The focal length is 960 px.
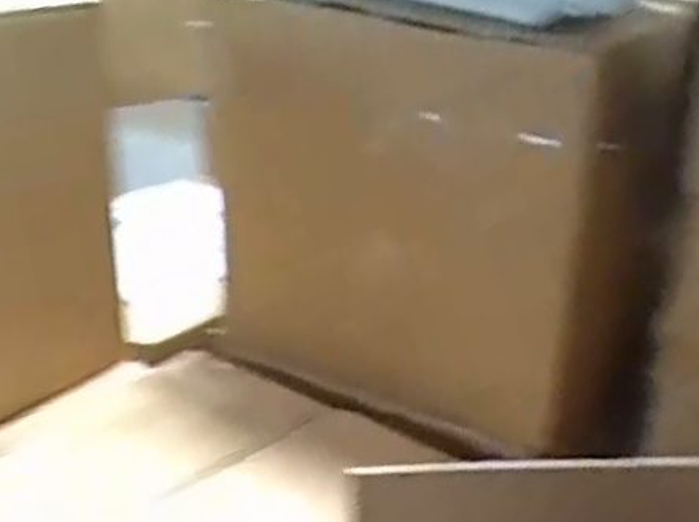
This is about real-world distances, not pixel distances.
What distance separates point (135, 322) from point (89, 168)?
24.7cm

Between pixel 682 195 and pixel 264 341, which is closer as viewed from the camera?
pixel 682 195

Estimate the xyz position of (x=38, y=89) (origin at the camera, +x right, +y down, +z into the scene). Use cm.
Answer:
(-30.1, -16.6, 95.6)

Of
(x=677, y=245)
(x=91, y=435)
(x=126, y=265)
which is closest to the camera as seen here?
(x=91, y=435)

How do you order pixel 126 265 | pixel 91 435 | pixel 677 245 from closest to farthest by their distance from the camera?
pixel 91 435
pixel 677 245
pixel 126 265

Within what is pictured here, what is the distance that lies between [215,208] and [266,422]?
307mm

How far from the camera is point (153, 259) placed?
1.151 metres

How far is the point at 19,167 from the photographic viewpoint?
972 millimetres

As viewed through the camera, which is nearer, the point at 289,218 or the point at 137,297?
the point at 289,218

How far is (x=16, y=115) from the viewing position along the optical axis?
0.957m

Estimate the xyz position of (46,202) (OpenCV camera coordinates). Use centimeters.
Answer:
(-30.6, -5.9, 99.3)

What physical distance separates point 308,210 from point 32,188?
278mm

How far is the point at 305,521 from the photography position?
75.4 centimetres

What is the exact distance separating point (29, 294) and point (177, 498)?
29.6cm

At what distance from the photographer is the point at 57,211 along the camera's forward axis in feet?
3.277

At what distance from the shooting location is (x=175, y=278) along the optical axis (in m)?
1.156

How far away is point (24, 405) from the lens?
3.332 ft

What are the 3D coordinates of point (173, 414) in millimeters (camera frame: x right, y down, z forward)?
(-170, 150, 934)

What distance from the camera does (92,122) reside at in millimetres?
989

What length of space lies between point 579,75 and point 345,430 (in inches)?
15.43

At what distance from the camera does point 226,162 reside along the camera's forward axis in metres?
1.096

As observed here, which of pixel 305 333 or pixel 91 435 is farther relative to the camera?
pixel 305 333

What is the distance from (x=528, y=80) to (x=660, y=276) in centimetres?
29.5
